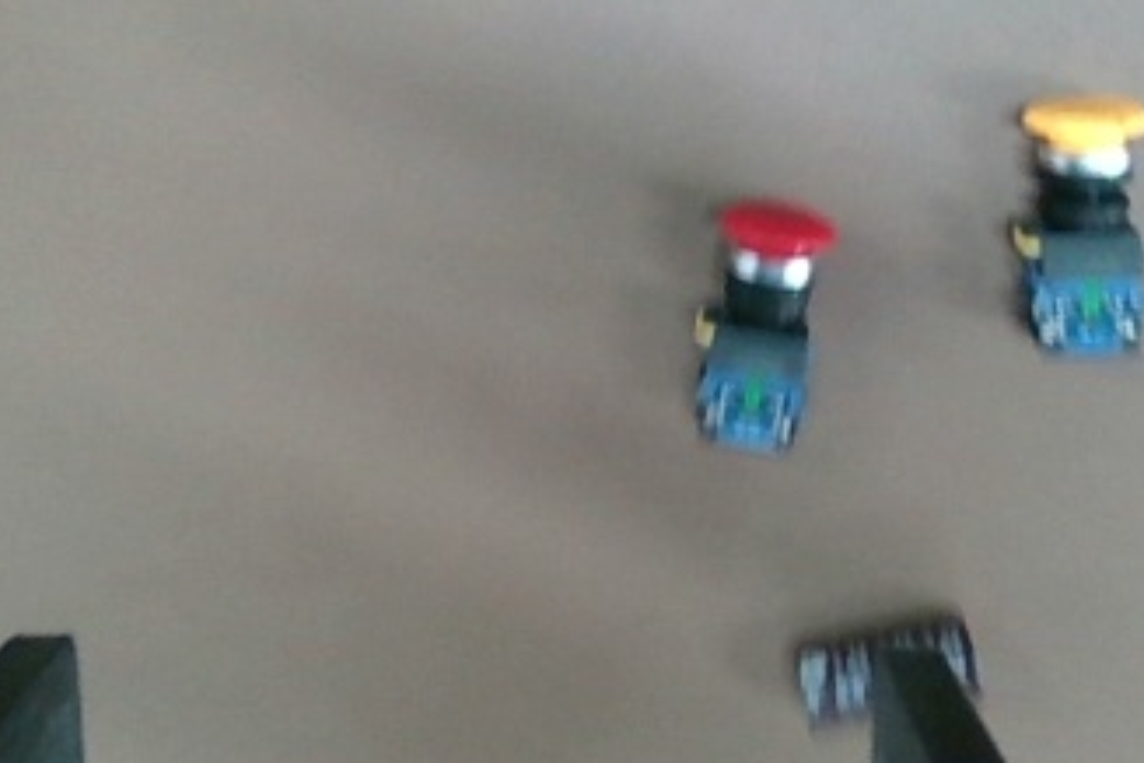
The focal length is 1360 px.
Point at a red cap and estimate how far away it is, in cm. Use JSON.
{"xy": [785, 232], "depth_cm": 44.3}
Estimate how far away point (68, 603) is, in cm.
52.2
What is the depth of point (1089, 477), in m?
0.47
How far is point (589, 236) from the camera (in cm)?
47.6
